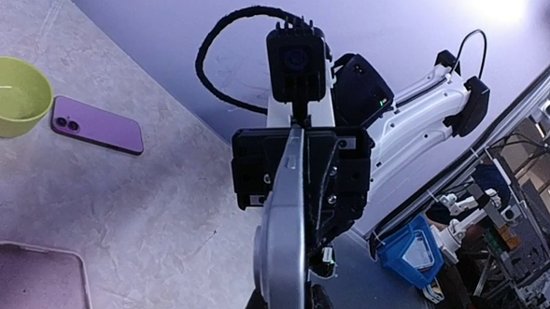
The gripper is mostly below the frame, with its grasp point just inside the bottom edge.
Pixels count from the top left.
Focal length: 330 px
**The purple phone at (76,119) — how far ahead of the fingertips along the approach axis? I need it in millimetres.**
303 millimetres

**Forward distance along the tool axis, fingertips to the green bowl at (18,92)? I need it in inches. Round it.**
10 inches

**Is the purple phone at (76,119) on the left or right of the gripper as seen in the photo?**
left

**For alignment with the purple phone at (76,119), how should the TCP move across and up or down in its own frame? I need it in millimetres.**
left by 288 millimetres, down by 68 millimetres

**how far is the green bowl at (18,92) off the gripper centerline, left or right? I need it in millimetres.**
left by 341 millimetres

